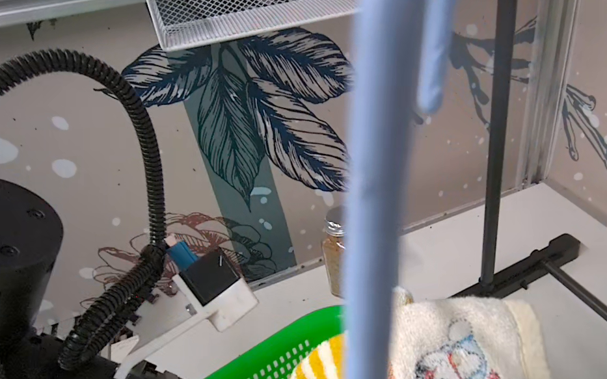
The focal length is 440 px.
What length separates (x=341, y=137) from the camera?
66.2 cm

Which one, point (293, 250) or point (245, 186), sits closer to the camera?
point (245, 186)

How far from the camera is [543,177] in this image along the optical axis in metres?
0.759

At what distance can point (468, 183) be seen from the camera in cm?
76.3

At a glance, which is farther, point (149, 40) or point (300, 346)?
point (149, 40)

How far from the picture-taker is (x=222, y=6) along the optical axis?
511mm

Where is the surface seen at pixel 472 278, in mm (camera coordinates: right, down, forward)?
(233, 114, 567)

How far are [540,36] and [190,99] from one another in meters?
0.520

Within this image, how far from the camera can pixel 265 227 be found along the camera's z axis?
0.687 m

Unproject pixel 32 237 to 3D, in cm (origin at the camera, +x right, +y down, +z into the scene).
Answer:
(-12.3, 2.3, 22.5)

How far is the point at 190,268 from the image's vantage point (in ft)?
0.955

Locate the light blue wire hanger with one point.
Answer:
(370,214)

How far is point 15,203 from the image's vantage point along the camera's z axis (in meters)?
0.236

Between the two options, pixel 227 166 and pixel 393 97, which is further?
pixel 227 166

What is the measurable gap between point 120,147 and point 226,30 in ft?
0.704

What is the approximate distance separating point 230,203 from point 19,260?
0.447 metres

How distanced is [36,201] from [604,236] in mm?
665

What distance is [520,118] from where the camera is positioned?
2.390 ft
